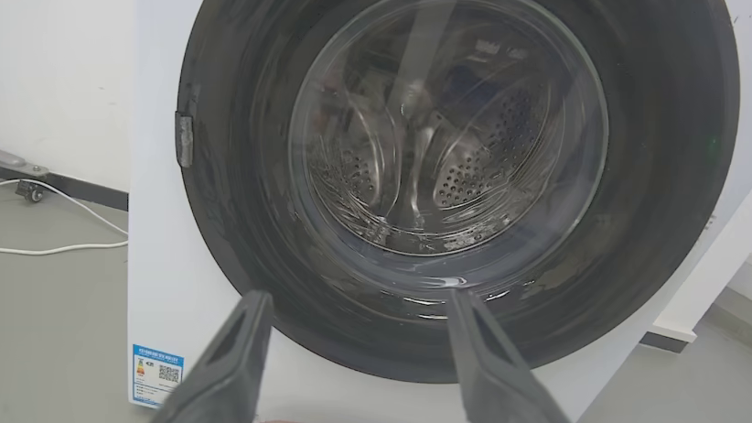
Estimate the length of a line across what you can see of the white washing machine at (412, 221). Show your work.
Actual span ≈ 62.8 cm
Endpoints: (130, 221), (725, 221)
Span in the image = 725 - 130 = 595 px
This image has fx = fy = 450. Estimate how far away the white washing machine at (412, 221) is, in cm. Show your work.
Depth = focal length × actual span / span in the image = 450 × 62.8 / 595 = 47.5 cm
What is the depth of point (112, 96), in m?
0.989
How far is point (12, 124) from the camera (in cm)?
103.3
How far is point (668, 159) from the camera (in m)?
0.390
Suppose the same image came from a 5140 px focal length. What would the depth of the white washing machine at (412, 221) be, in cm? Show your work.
Depth = focal length × actual span / span in the image = 5140 × 62.8 / 595 = 542.5 cm
